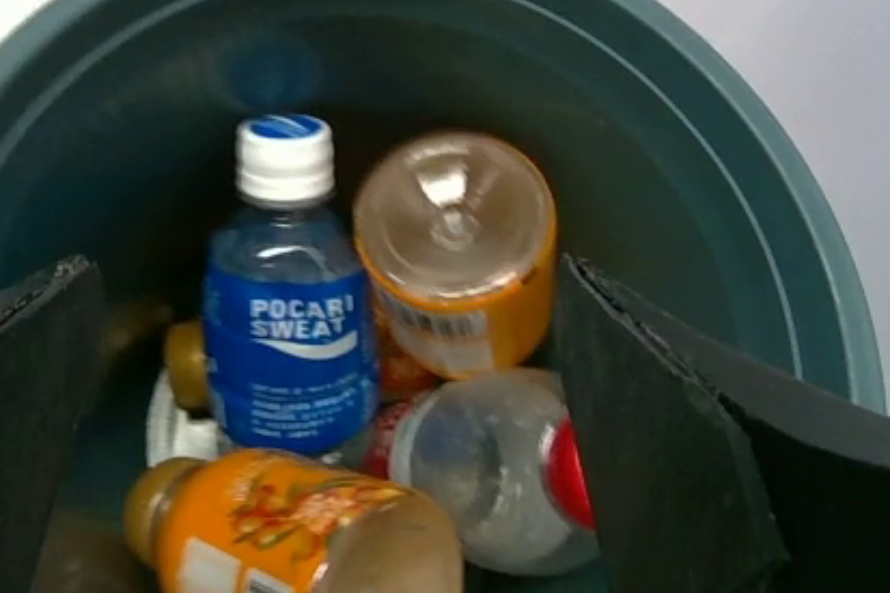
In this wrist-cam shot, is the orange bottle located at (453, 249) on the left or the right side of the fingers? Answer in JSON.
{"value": "right"}
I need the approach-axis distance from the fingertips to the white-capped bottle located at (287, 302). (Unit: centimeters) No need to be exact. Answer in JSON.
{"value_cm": 6}
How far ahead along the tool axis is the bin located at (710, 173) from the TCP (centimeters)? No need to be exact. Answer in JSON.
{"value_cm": 7}
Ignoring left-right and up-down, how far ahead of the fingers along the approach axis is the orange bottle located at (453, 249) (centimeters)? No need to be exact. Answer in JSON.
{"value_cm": 7}
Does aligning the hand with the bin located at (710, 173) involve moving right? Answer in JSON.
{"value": true}
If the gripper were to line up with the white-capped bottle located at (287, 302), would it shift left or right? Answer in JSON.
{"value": "left"}
